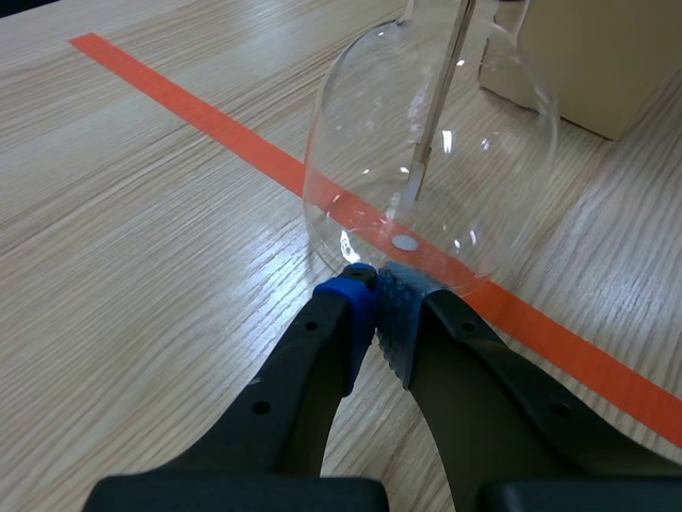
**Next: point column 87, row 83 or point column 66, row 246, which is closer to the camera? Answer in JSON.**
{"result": "point column 66, row 246"}

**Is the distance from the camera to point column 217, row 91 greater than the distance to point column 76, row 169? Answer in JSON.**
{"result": true}

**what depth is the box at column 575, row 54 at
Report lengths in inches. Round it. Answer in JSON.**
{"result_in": 10}

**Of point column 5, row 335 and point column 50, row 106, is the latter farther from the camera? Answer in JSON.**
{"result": true}

